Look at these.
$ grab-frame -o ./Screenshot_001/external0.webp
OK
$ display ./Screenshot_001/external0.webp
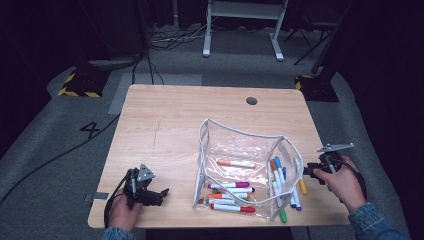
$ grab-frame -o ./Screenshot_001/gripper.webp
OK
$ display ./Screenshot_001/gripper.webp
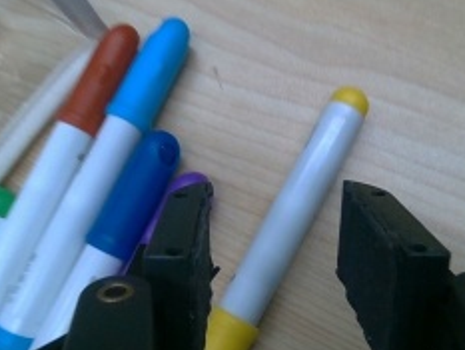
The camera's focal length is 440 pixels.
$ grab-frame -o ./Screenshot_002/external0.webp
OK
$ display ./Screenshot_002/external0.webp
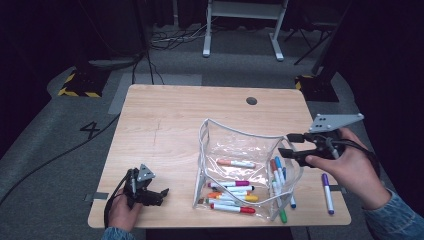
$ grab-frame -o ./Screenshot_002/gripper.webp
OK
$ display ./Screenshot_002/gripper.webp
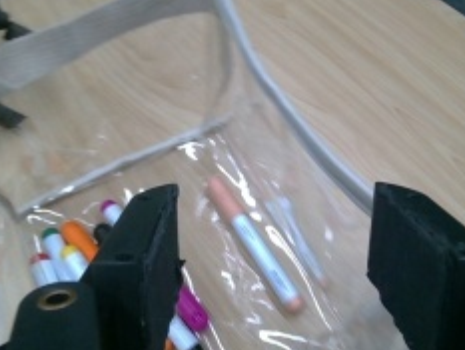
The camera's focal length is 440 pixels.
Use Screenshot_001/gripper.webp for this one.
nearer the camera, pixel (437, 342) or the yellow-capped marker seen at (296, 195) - pixel (437, 342)
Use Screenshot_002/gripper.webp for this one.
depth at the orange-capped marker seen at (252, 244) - 13.8 inches
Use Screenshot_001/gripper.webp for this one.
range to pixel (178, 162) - 6.6 inches
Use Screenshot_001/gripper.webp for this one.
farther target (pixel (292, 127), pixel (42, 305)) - pixel (292, 127)
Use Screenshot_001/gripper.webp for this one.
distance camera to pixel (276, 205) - 5.9 inches
